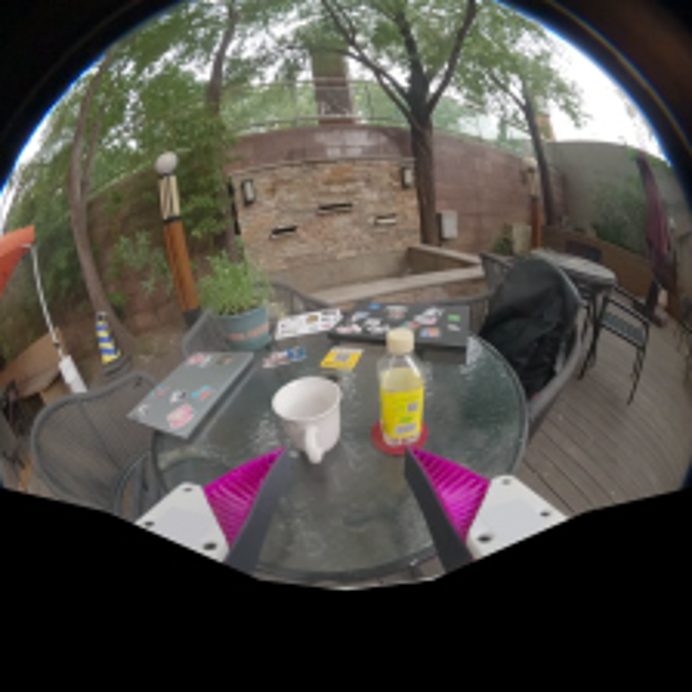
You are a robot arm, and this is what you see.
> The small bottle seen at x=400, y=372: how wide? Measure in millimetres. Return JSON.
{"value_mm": 53}
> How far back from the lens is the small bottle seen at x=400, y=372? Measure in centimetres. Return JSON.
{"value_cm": 33.7}
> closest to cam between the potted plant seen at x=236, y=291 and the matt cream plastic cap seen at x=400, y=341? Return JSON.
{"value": "matt cream plastic cap"}
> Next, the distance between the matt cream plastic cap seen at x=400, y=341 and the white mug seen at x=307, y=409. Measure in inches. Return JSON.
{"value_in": 7.6}
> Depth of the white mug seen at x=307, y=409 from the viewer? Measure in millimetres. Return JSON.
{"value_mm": 423}
